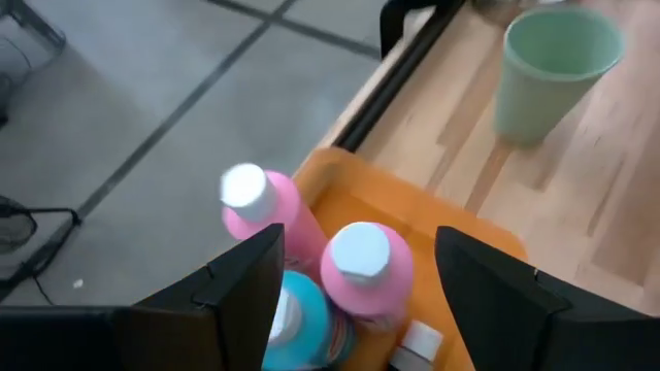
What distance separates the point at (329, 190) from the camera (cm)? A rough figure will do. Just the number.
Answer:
35
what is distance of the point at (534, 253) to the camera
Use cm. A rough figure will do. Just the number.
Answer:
29
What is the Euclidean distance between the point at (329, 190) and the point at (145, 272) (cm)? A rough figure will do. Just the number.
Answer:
125
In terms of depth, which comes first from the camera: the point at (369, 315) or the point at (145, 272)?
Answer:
point at (369, 315)
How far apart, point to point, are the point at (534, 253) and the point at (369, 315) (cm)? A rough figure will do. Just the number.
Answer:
20
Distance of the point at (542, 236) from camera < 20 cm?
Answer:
No.
